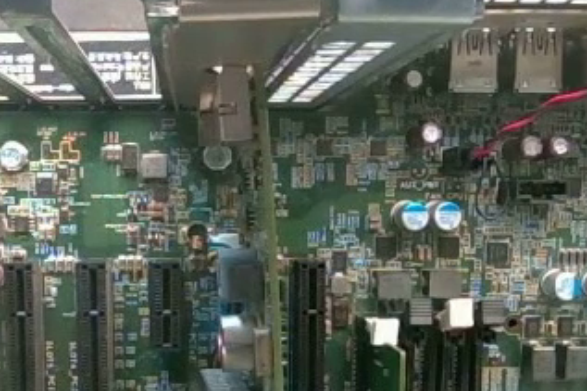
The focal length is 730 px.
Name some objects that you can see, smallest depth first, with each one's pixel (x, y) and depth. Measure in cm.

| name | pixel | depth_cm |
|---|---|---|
| blue silver capacitor | [445, 215] | 20.6 |
| blue silver capacitor | [410, 215] | 20.7 |
| black expansion slot | [165, 277] | 21.0 |

